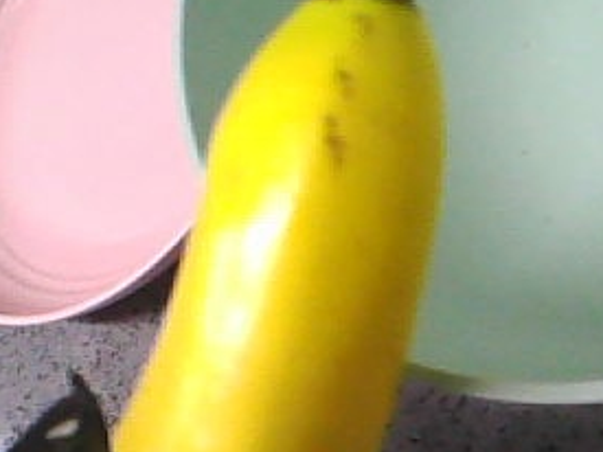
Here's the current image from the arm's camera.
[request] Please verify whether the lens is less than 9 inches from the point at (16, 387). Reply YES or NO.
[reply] NO.
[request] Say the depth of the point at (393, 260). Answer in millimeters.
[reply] It's roughly 163 millimeters from the lens.
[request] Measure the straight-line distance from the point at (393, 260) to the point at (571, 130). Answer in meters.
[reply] Straight line: 0.142 meters.
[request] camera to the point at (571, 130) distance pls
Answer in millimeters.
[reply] Estimated at 289 millimeters.
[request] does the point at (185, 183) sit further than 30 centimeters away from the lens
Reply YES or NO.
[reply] YES.
